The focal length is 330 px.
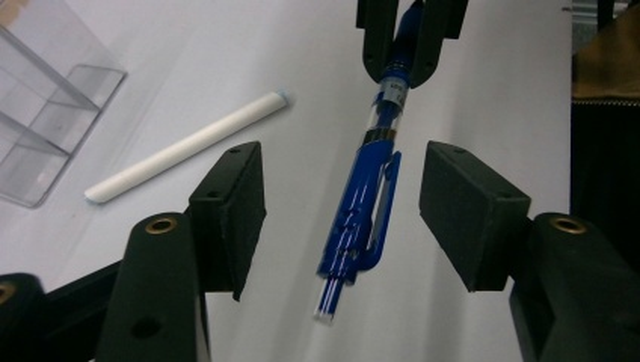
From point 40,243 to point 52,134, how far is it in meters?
0.073

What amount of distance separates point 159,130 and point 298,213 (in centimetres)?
12.7

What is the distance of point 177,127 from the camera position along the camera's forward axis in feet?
0.781

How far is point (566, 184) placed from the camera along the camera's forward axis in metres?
0.179

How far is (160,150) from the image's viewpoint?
0.232 meters

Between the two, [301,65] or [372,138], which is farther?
[301,65]

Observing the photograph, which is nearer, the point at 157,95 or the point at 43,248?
the point at 43,248

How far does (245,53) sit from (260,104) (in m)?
0.067

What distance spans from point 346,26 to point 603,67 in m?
0.186

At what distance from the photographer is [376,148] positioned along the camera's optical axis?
10.5 cm

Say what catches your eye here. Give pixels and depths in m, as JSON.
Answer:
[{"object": "blue pen", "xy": [370, 204], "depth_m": 0.096}, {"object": "white stick", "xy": [187, 144], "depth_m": 0.216}]

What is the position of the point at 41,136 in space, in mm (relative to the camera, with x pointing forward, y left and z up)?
(216, 185, 30)

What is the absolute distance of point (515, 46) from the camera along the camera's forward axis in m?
0.223

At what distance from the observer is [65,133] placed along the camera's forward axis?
231 mm

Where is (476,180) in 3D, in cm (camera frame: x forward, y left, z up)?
(7.6, -3.6, 0.0)

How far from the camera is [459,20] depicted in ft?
0.378

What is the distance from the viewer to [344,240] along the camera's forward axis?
0.091 m

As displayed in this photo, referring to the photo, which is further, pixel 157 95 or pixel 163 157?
pixel 157 95
